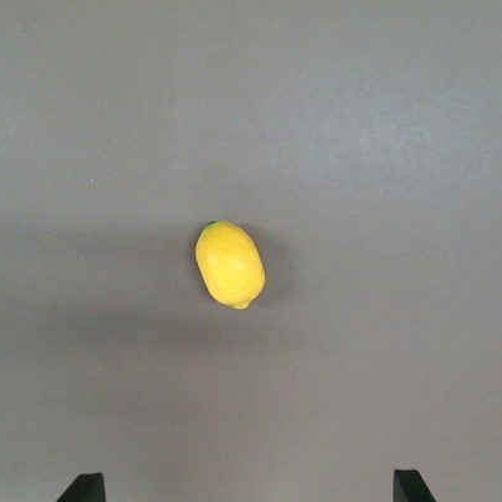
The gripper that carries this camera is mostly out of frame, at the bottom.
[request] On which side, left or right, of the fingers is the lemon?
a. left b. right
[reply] a.
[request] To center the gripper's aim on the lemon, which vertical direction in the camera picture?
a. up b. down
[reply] a.
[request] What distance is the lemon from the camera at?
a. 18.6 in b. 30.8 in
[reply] a.
